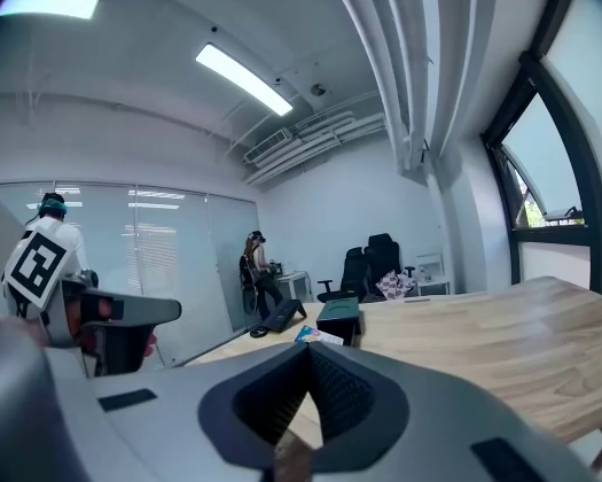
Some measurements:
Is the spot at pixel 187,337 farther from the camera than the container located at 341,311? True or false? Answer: true
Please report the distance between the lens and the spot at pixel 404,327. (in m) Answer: 0.48
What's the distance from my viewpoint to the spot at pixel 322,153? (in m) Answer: 3.08
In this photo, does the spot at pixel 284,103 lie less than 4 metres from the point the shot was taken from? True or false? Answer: true
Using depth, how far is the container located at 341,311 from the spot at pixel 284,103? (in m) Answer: 2.28
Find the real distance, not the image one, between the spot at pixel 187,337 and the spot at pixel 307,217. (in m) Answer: 2.77
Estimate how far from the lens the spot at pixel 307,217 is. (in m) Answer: 3.21
